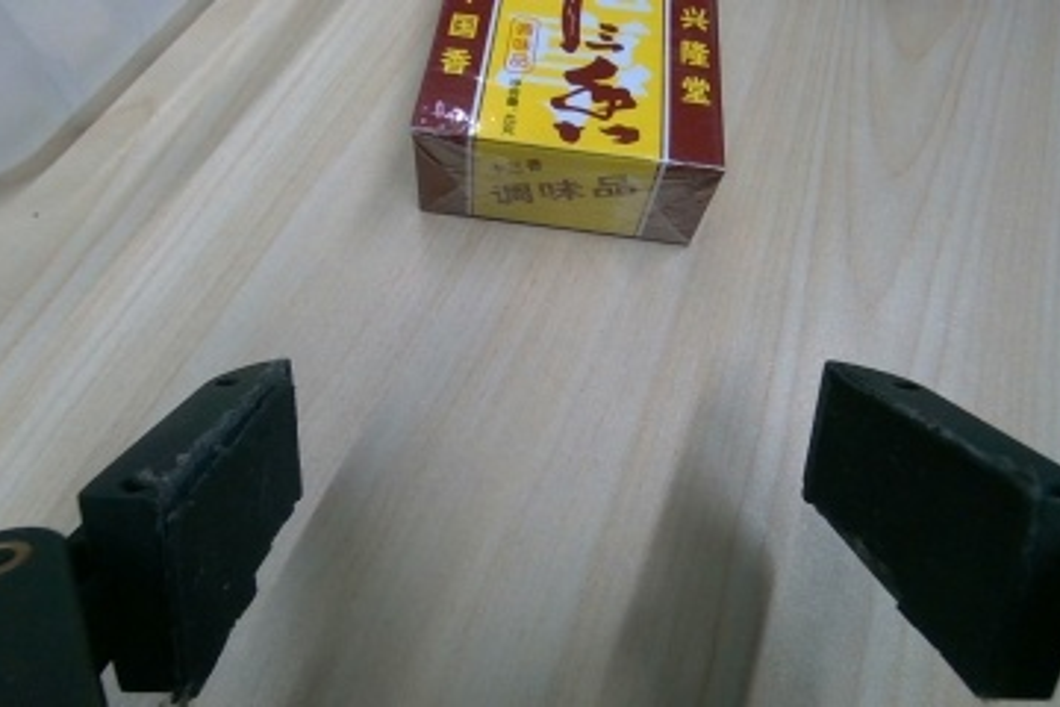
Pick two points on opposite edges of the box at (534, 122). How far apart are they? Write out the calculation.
Real size ≈ 5.8 cm
Edges: (413, 122), (719, 122)
Size in the image = 719 - 413 = 306 px
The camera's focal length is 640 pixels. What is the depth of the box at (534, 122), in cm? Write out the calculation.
Distance from the camera = focal length · real size / size in the image = 640 · 5.8 / 306 = 12.1 cm
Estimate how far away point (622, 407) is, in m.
0.12
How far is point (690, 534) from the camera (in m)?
0.11
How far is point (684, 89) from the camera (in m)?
0.12
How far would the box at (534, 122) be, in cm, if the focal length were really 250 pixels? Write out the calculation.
Distance from the camera = focal length · real size / size in the image = 250 · 5.8 / 306 = 4.7 cm
